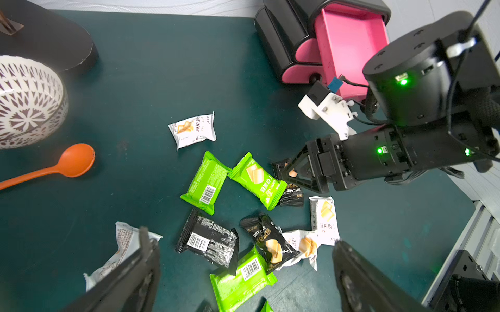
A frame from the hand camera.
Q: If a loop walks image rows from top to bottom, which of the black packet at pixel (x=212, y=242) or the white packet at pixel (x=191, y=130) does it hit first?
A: The white packet.
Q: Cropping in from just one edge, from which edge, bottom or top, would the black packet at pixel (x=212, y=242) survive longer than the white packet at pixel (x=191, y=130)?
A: Top.
